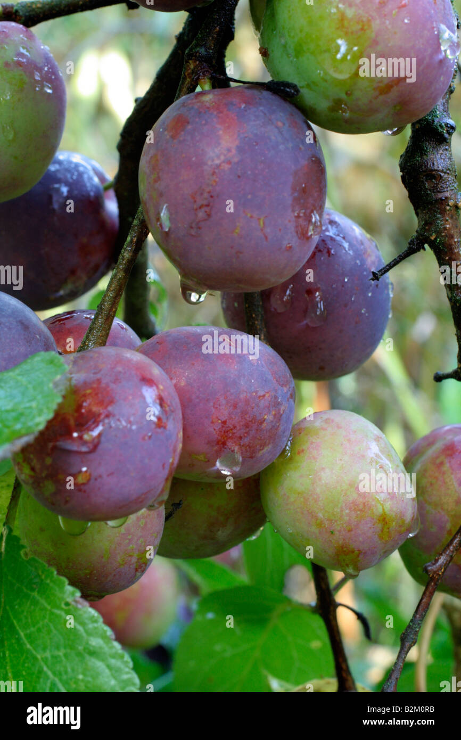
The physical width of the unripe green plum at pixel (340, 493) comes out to 1.4 inches.
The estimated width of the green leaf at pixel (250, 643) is 1.3 inches.
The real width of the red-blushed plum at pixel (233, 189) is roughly 1.6 inches.
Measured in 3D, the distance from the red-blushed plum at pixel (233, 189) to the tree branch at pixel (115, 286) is 1.2 inches.
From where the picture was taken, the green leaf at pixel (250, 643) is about 12.2 inches away.
